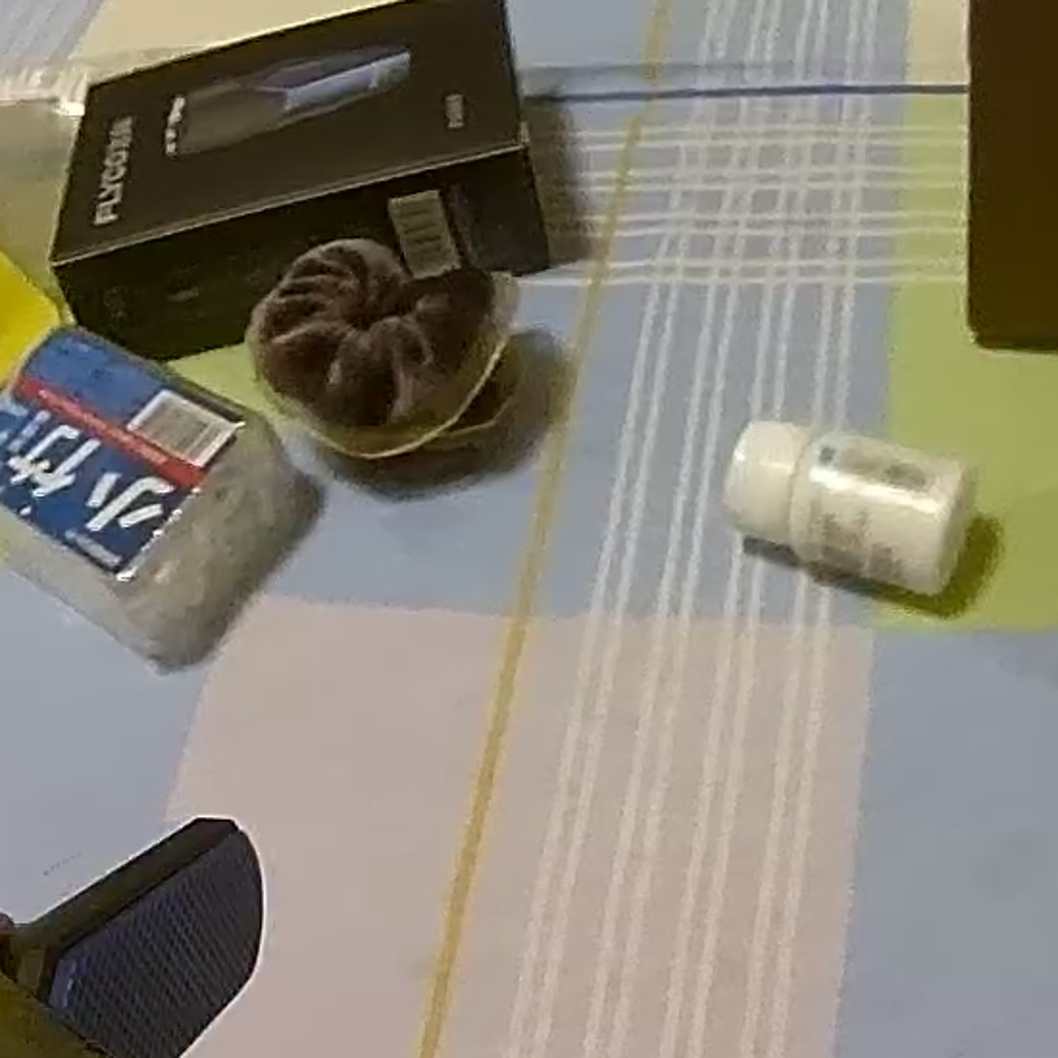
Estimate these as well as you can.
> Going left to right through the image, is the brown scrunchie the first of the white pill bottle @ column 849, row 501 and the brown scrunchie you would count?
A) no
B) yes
B
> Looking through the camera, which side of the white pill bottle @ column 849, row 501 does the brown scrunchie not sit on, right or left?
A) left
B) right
B
